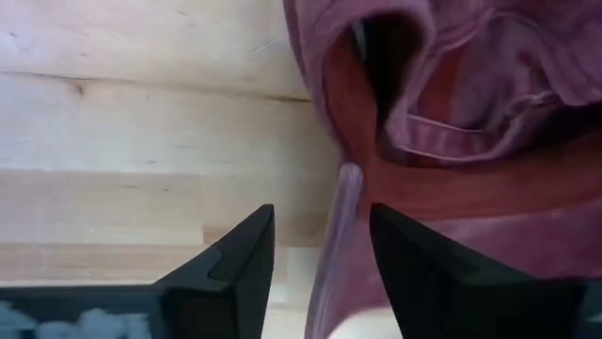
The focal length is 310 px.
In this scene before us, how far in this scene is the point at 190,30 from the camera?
0.408 ft

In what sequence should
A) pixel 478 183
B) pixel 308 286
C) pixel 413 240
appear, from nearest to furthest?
pixel 413 240, pixel 478 183, pixel 308 286

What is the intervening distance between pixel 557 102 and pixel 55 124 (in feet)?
0.683

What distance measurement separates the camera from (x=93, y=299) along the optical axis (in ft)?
0.113

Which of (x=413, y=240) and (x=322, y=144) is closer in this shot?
(x=413, y=240)

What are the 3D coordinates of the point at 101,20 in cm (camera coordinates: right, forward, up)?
(-7.9, 12.1, 5.9)

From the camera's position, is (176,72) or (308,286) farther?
(308,286)

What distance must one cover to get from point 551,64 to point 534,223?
0.080m

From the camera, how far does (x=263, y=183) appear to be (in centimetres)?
15.5

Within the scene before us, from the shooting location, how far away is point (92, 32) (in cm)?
12.3

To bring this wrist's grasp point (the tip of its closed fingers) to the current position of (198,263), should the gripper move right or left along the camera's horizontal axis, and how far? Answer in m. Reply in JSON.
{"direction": "left", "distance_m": 0.032}

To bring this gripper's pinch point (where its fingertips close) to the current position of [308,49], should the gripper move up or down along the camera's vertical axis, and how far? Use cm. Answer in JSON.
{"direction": "up", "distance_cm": 6.0}

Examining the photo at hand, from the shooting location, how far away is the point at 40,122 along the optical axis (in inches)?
5.44

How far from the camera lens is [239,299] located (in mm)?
63

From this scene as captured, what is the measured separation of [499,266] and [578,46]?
0.309 feet

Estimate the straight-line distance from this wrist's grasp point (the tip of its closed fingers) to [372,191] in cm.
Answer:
4.3

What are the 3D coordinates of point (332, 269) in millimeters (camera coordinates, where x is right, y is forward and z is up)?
(14, 128, -43)

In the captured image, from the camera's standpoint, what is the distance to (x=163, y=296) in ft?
0.116

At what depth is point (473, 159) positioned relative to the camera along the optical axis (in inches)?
5.70

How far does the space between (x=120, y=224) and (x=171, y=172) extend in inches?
1.75

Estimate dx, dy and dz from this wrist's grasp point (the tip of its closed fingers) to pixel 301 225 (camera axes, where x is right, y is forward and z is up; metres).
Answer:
(-0.010, 0.058, -0.013)

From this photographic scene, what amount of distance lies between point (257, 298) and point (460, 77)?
0.407ft

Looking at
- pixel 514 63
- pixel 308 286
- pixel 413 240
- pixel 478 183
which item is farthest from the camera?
pixel 308 286

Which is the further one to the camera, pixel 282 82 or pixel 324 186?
pixel 324 186

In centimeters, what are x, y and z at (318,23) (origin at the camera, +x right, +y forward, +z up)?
(0.6, 10.3, 4.9)

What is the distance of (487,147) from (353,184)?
7.4 cm

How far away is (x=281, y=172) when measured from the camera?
0.153m
